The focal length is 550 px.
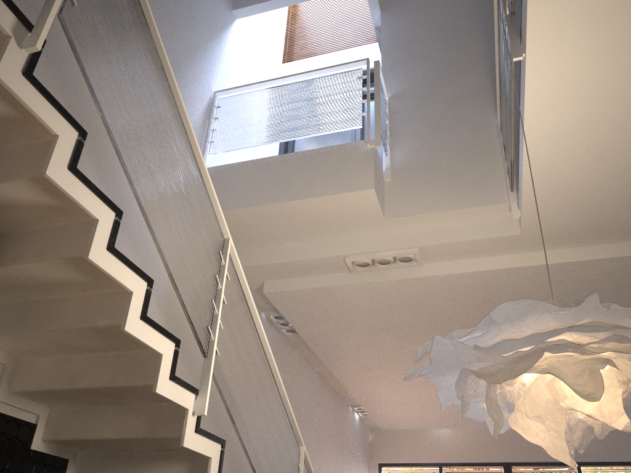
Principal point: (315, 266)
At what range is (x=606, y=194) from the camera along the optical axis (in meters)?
3.89

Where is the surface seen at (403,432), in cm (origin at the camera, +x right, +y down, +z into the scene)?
(165, 311, 1021)

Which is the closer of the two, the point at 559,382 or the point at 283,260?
the point at 559,382

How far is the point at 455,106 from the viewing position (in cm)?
499

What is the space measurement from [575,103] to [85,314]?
2.87 meters

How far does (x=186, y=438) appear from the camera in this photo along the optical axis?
2.55 meters

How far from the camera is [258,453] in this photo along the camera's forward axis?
3175mm

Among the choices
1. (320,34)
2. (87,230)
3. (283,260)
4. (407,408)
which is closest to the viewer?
(87,230)

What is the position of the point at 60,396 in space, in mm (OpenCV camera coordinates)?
(-1264, 646, 2701)

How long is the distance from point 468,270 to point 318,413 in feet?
12.0

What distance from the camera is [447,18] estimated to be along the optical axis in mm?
5582

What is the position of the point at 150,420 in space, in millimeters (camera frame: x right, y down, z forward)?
(-817, 760, 2696)

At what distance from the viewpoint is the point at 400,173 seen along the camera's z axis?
15.8 ft

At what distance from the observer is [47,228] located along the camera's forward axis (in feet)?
7.43

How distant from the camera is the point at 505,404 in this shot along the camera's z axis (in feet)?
7.51

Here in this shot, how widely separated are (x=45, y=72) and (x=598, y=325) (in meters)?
3.16

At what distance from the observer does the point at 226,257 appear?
302cm

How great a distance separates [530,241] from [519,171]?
2.58ft

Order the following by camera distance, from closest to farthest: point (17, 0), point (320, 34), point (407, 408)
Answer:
point (17, 0), point (320, 34), point (407, 408)

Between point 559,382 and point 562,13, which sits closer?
point 559,382

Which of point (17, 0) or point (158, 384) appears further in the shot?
point (17, 0)

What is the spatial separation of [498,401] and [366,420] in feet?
26.4

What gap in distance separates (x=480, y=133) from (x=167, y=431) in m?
3.60
